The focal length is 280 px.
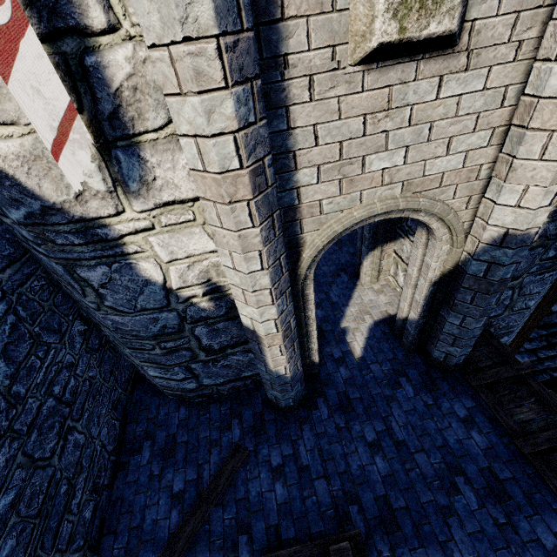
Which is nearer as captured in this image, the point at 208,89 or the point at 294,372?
the point at 208,89

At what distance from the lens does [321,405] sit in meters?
4.76

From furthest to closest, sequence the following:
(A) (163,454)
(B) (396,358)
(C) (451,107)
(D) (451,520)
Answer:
(B) (396,358) → (A) (163,454) → (D) (451,520) → (C) (451,107)

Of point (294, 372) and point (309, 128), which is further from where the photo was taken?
point (294, 372)

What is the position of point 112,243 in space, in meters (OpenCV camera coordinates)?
(-1.69, -0.36, 2.83)

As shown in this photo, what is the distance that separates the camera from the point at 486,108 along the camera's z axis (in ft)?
8.55

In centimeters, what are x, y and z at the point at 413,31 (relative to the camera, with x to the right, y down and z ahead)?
(98, -179, 202)

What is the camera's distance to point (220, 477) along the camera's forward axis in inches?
163

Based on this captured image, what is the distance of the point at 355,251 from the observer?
7.74m

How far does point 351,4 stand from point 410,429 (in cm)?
510

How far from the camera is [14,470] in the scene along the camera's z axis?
9.66 ft

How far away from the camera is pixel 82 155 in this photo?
206 cm

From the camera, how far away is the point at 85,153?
2.05 metres

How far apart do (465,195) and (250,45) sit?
2789 millimetres

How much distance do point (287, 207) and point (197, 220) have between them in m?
0.94

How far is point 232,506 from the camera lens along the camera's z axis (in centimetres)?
390

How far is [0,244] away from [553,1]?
5.90m

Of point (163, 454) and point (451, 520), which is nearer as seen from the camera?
point (451, 520)

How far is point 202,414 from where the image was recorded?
193 inches

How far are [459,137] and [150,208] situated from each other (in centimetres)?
311

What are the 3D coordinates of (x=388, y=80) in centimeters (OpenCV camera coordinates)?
(91, -164, 231)

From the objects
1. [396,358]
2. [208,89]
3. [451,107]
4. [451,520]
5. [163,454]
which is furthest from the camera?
[396,358]

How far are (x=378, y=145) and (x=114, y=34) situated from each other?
2.23m
